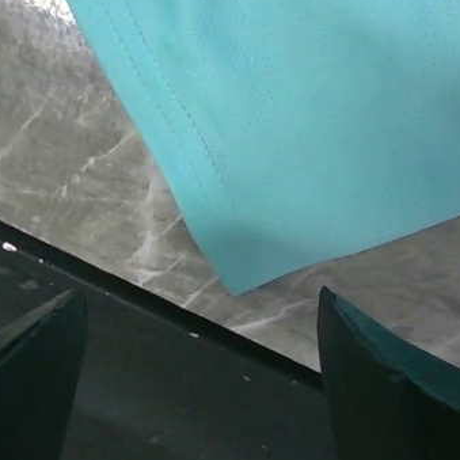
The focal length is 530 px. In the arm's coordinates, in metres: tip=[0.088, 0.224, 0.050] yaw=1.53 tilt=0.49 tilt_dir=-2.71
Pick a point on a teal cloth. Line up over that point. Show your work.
Teal cloth: pixel (338, 84)
Where the gripper would land: (231, 245)
Gap right in the image ≈ 0.031 m
Gap up in the image ≈ 0.055 m
Image right, in the arm's axes = (cos(yaw), sin(yaw)) = (cos(1.53), sin(1.53)) = (0.041, 0.999)
Image up, in the arm's axes = (-sin(yaw), cos(yaw)) = (-0.999, 0.041)
Move = gap right · image right + gap up · image up = 0.031 · (0.041, 0.999) + 0.055 · (-0.999, 0.041) = (-0.054, 0.033) m
Goal = tip + move = (0.088, 0.224) + (-0.054, 0.033) = (0.034, 0.257) m
Distance to move = √((-0.054)² + 0.033²) = 0.063 m
Lined up before moving (within 0.02 m)? 0.063 ≥ 0.02, so no
